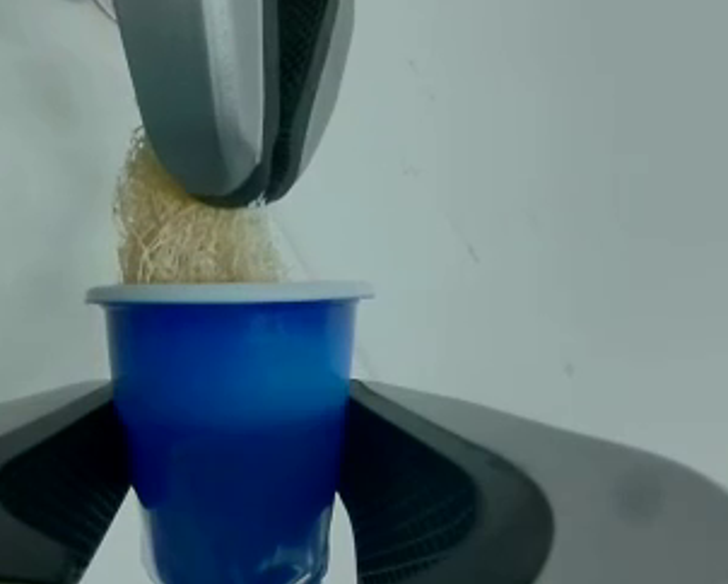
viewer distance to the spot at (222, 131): 6 centimetres
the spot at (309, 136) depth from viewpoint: 9 centimetres
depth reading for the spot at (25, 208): 20 centimetres
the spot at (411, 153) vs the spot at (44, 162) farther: the spot at (411, 153)
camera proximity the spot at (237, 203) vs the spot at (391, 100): the spot at (237, 203)
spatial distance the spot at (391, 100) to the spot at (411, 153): 8 centimetres
